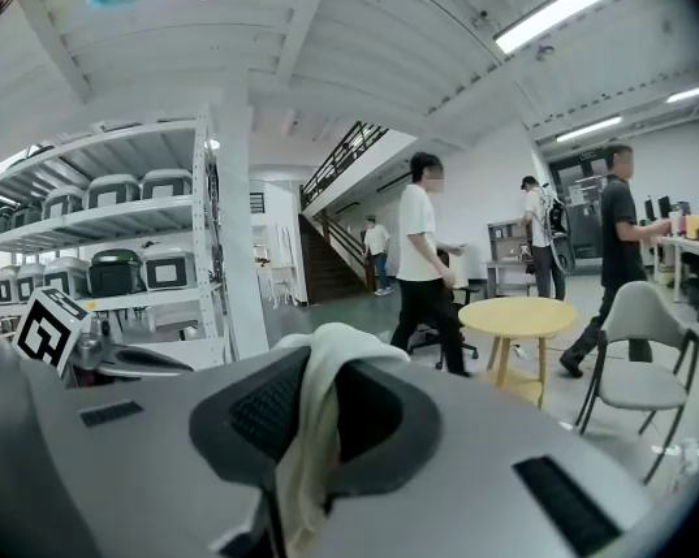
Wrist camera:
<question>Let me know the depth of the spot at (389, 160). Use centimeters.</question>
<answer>312.5 centimeters</answer>
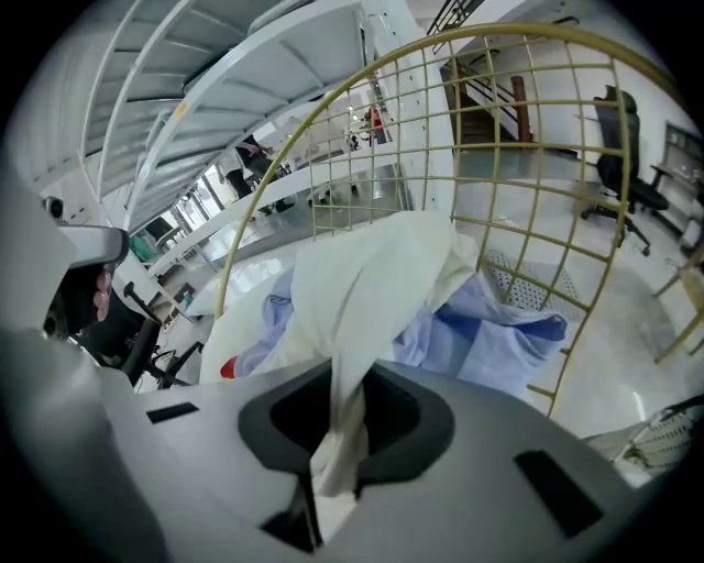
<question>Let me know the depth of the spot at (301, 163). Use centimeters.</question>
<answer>120.2 centimeters</answer>
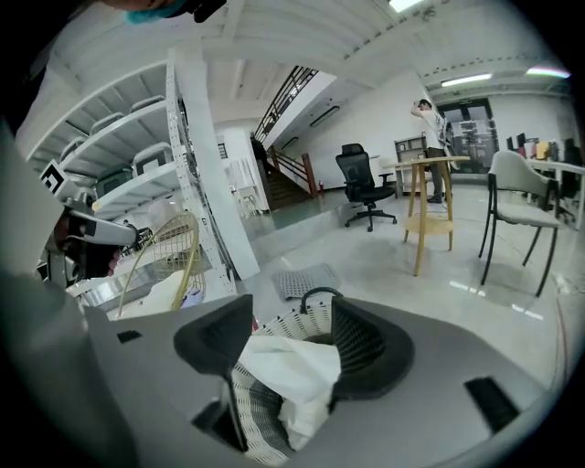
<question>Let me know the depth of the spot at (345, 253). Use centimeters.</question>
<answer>127.7 centimeters</answer>
